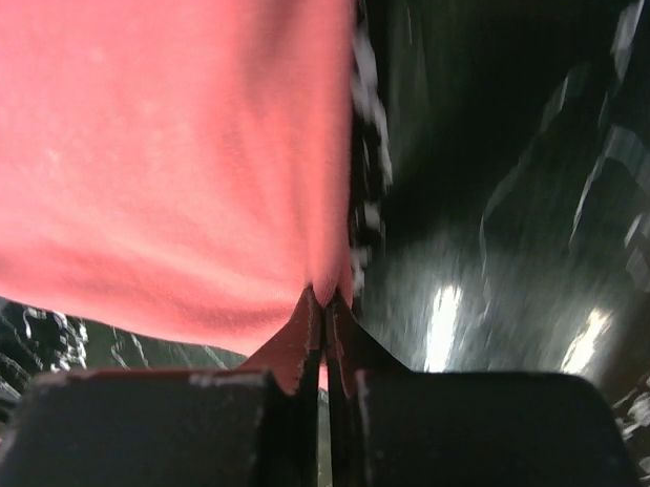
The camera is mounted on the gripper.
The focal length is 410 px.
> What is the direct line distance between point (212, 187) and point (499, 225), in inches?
around 4 in
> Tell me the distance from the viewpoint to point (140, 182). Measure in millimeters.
around 147 mm
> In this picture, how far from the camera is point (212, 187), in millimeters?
around 138 mm
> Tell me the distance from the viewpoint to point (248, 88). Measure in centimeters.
around 11 cm
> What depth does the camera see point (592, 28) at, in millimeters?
around 84 mm
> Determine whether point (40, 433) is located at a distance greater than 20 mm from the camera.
yes
